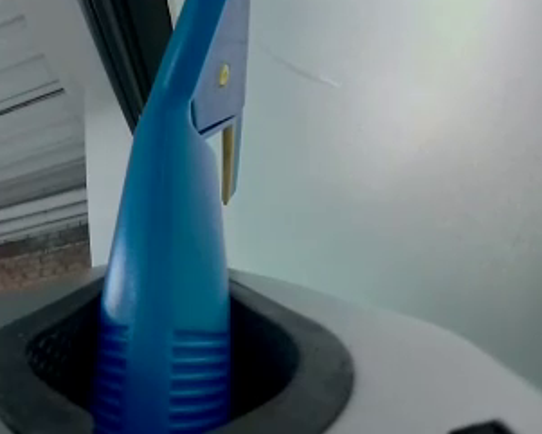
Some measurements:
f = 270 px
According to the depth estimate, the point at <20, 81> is 902 millimeters from the camera.
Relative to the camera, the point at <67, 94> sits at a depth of 1126 millimeters.
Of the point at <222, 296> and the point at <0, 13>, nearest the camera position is the point at <222, 296>.
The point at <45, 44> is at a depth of 741 millimeters.
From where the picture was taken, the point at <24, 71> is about 867 millimeters away.
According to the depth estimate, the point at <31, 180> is 1552 millimeters from the camera.
